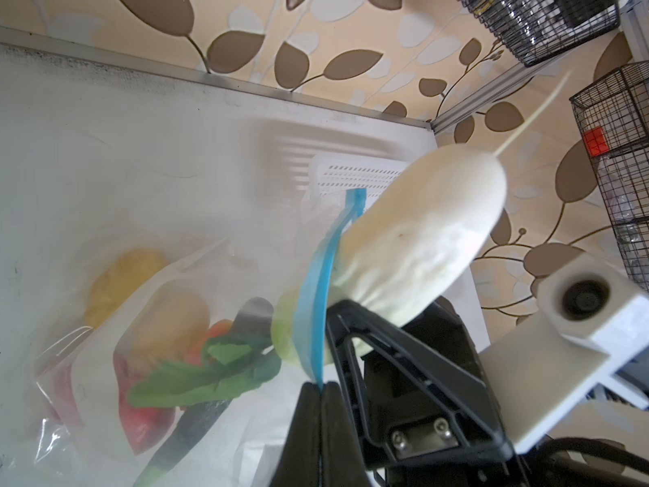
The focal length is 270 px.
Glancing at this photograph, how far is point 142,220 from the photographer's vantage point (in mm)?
344

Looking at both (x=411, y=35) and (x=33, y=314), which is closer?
(x=33, y=314)

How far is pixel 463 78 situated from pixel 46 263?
2.754ft

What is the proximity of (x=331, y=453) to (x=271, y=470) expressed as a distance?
1.235ft

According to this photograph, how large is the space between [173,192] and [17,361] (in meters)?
0.23

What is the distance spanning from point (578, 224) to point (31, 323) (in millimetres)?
965

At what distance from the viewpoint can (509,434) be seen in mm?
118

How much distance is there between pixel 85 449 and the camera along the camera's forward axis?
10.71 inches

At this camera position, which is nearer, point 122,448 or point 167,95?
point 122,448

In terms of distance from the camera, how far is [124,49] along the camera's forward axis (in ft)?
1.25

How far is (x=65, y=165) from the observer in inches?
12.27

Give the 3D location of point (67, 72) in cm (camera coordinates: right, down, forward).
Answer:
(-31.8, -19.9, 33.1)

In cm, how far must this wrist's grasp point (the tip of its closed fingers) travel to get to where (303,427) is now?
2.2

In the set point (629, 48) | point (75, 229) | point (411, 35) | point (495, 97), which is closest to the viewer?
point (75, 229)

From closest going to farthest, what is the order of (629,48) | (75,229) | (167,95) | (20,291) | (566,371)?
(566,371) → (20,291) → (75,229) → (167,95) → (629,48)

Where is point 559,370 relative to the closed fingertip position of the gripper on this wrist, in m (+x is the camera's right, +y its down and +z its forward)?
(0.105, 0.001, 0.026)

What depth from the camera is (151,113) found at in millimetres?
376

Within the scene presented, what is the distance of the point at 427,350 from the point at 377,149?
592 mm

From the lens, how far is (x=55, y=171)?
1.002ft

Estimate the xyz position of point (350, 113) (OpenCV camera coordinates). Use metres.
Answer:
(0.061, -0.287, 0.639)

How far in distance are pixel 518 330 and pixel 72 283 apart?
409 millimetres

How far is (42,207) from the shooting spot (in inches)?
11.54

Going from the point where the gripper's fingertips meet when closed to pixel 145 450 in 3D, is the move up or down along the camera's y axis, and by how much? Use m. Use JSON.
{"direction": "down", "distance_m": 0.156}

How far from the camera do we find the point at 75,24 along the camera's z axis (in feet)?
1.10

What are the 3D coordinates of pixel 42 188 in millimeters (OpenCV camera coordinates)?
(-313, -57, 296)

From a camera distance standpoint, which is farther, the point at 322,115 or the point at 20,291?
the point at 322,115

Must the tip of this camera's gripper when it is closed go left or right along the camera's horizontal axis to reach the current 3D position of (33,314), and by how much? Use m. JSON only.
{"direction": "left", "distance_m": 0.295}
